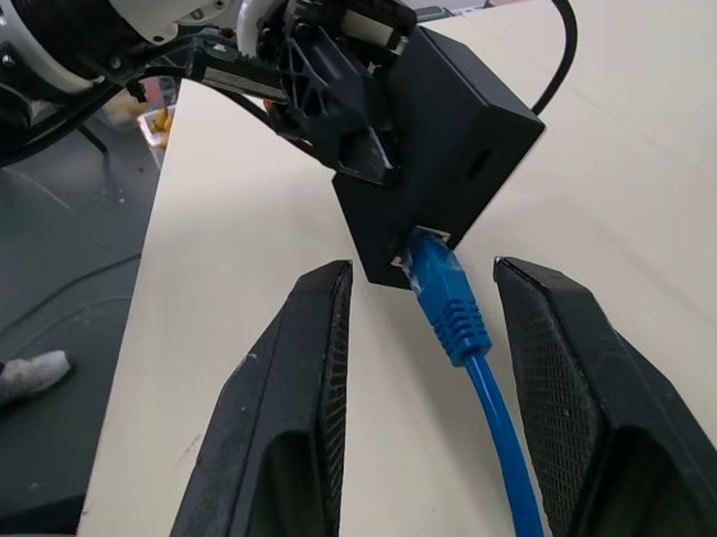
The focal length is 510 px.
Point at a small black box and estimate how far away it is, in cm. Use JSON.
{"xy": [465, 131], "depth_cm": 10.7}
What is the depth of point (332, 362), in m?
0.07
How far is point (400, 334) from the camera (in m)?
0.26
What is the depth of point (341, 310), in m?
0.08
